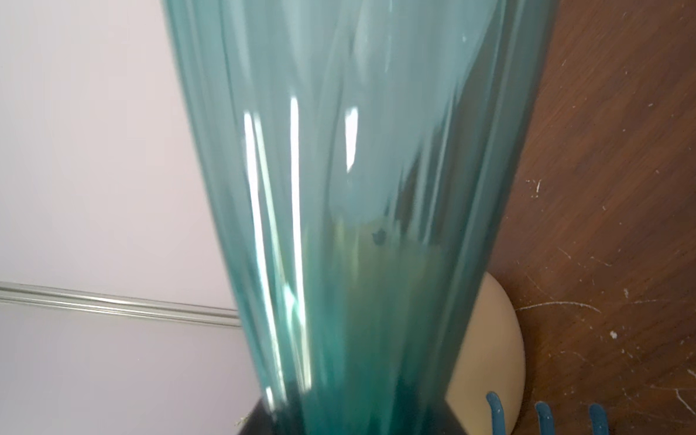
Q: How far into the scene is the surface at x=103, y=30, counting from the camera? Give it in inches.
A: 18.7 in
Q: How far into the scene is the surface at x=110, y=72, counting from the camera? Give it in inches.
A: 20.2 in
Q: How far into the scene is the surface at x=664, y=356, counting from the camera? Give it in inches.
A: 9.4 in
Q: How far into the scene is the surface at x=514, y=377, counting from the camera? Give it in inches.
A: 13.6 in
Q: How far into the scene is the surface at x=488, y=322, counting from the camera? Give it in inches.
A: 13.8 in
